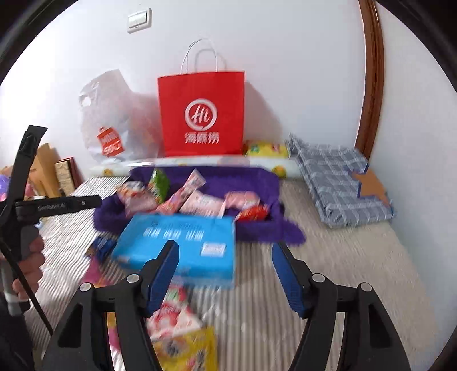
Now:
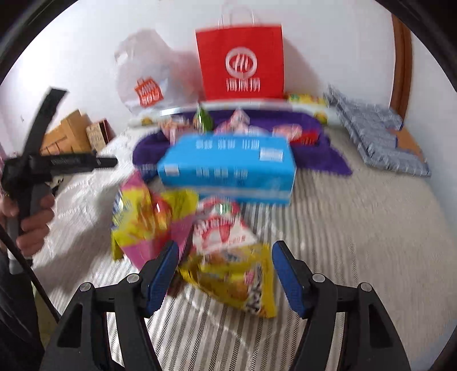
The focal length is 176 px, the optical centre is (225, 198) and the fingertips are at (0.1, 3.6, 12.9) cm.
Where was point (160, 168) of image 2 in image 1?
[113, 254]
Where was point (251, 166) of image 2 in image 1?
[192, 263]
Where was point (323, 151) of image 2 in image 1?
[274, 225]
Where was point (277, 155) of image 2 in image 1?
[219, 250]
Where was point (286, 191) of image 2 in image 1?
[228, 279]
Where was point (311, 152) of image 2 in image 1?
[261, 227]
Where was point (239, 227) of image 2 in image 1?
[184, 315]
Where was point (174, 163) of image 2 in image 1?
[125, 253]
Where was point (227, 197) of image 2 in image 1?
[176, 281]
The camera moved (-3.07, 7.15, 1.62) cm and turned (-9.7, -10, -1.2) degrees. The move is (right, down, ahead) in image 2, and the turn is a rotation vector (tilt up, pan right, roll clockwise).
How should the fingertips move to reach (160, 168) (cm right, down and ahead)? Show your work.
Same point in image 1: (113, 254)
Lens distortion: too large to triangulate
Estimated depth ≈ 19.5 cm
Right of the camera ≈ -7.7 cm
Down from the camera ≈ -3.5 cm
From the fingertips = (right, down, depth) − fingertips = (-7.7, -3.5, 19.5) − (0.1, 3.6, 12.9) = (-7.8, -7.1, 6.6) cm
Between the fingers? no
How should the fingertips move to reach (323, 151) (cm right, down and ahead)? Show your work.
Same point in image 1: (274, 225)
Lens distortion: too large to triangulate
Estimated depth ≈ 22.8 cm
Right of the camera ≈ 14.7 cm
Down from the camera ≈ -7.0 cm
From the fingertips = (right, down, depth) − fingertips = (14.7, -7.0, 22.8) − (0.1, 3.6, 12.9) = (14.6, -10.6, 9.9) cm
Between the fingers? no
